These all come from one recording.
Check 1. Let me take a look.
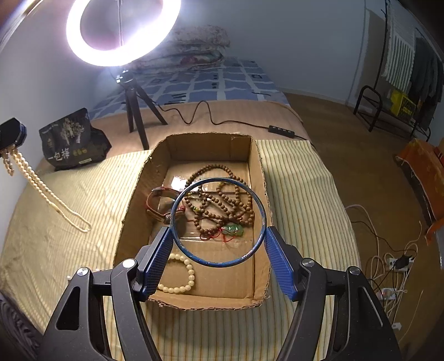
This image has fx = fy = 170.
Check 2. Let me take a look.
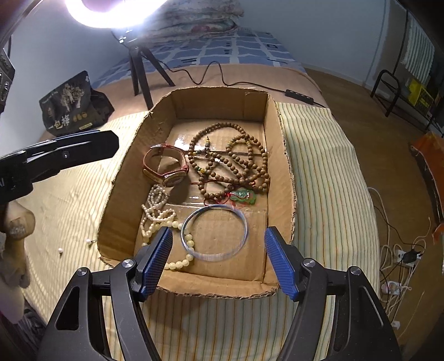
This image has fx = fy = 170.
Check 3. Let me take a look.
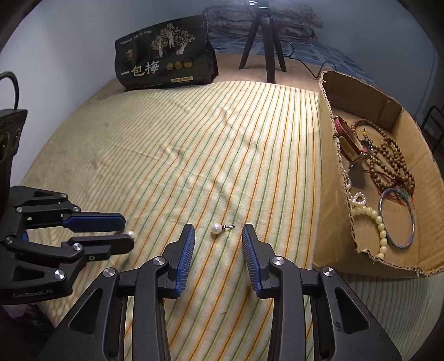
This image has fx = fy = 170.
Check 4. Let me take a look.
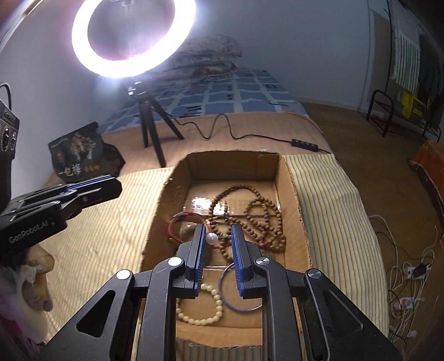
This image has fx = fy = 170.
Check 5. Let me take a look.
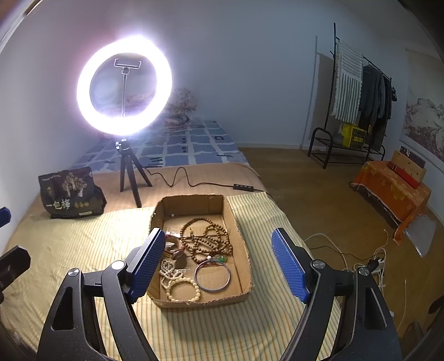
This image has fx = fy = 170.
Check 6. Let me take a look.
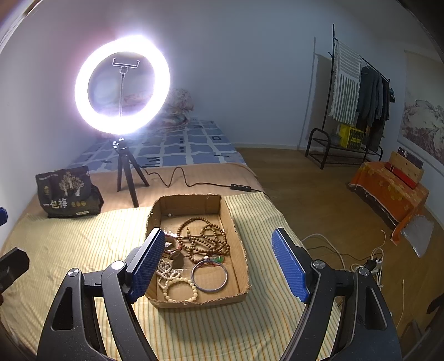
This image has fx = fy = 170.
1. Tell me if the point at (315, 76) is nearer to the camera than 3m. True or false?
True.
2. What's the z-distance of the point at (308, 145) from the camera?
About 1.743m.
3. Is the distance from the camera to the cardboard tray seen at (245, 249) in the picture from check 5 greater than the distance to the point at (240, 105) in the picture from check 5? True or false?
False.
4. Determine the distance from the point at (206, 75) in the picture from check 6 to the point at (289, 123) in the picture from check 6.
Straight line: 1.093m.
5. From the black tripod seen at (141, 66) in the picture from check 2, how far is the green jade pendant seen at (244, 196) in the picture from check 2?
I'd say 0.340m.
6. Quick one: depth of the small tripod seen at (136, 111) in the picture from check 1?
About 0.343m from the camera.
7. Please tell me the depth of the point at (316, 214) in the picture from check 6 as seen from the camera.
Approximately 0.974m.
